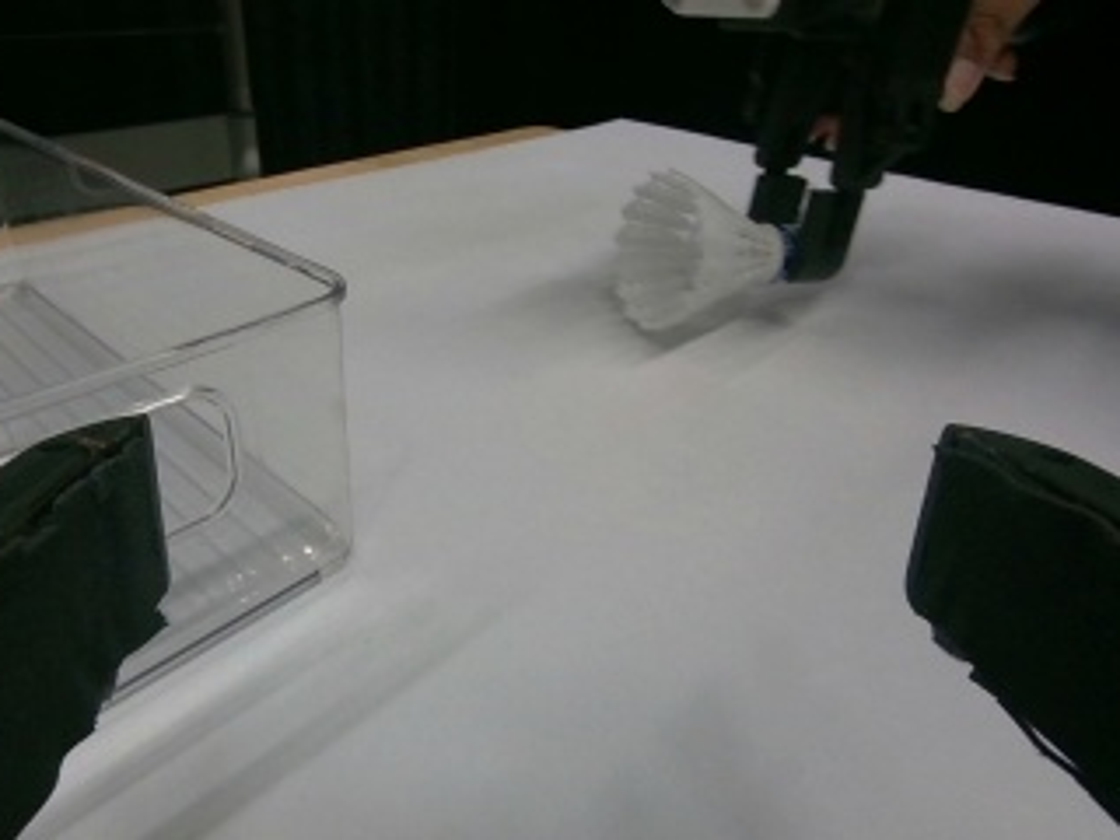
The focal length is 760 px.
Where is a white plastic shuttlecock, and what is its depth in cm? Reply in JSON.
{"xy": [694, 253], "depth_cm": 30.5}
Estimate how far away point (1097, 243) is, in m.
0.47
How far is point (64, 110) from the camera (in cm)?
149.9
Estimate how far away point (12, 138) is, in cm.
28.7
